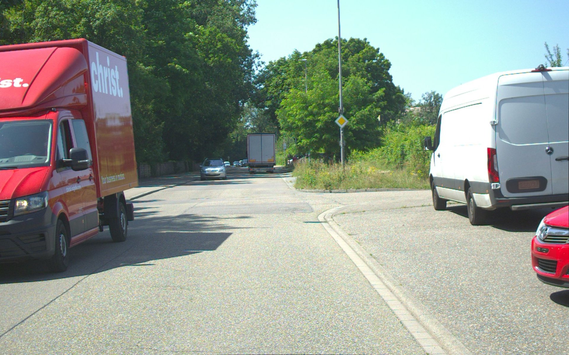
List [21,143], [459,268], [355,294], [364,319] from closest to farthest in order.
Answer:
[364,319], [355,294], [459,268], [21,143]

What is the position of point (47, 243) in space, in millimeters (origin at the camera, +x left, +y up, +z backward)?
(3010, -891, -13023)

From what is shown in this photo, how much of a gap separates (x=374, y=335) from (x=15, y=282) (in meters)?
5.77

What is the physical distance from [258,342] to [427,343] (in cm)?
136

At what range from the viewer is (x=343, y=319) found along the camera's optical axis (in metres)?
9.22

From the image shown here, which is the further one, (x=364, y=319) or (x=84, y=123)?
(x=84, y=123)

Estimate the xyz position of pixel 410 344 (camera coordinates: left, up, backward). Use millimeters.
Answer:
(-1013, -1348, -8061)

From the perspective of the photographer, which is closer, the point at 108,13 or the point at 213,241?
the point at 213,241

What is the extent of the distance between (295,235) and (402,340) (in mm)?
10199

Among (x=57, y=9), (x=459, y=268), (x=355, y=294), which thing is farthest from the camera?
(x=57, y=9)

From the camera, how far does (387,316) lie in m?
9.37

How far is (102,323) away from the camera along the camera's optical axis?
9064 millimetres

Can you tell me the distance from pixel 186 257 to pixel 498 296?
5.78 m

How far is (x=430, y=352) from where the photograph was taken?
7.74m

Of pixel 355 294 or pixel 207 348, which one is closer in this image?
pixel 207 348

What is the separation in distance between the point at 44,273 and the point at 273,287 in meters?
3.56

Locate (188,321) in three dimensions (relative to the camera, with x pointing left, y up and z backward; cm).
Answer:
(84, -131, -905)

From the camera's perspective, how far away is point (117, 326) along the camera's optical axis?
892 cm

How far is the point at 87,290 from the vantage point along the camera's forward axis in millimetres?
11340

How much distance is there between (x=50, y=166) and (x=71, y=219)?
0.75 metres

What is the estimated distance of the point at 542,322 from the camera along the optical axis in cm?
858

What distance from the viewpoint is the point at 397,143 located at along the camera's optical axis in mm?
69302

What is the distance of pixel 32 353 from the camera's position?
7.72 metres
